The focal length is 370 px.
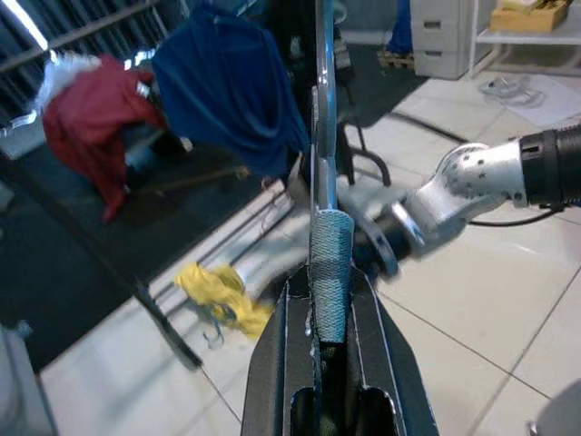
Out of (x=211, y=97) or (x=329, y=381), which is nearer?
(x=329, y=381)

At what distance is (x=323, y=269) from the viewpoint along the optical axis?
0.08 m

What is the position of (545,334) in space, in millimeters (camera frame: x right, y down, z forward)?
(575, 272, 840)

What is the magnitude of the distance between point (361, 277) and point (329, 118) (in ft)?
0.14

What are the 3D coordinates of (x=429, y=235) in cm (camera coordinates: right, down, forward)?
(12.2, 1.7, 33.2)

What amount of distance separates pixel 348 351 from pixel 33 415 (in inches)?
42.48

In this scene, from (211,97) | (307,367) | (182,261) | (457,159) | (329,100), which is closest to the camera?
(307,367)

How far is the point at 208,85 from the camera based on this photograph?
948 mm

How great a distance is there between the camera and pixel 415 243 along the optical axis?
33.4 centimetres

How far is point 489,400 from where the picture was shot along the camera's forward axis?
77.8 cm

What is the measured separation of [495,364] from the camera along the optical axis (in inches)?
32.39

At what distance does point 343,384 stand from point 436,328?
0.93m

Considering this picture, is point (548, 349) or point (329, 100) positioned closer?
point (329, 100)

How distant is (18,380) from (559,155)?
1.13 metres

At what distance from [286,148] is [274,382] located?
3.517 feet

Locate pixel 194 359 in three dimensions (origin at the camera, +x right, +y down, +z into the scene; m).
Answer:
(-0.265, 0.378, 0.968)

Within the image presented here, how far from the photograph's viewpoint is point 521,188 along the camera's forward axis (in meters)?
0.30

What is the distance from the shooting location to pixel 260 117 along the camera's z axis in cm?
102.1

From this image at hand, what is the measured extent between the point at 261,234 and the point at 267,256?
98 millimetres

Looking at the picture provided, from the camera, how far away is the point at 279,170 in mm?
1154

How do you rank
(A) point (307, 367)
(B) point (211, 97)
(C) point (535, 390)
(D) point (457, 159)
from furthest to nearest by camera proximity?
(B) point (211, 97), (C) point (535, 390), (D) point (457, 159), (A) point (307, 367)

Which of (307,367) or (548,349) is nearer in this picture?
(307,367)

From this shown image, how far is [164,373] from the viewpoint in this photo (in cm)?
100.1
